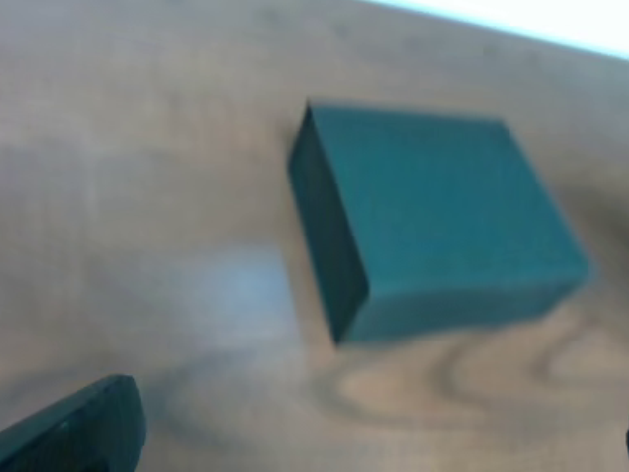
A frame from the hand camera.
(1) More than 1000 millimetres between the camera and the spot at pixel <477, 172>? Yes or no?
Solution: No
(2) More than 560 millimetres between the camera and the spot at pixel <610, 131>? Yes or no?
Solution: Yes
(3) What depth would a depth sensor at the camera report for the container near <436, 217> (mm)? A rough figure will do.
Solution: Roughly 391 millimetres.
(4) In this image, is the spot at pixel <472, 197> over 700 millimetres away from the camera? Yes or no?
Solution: No
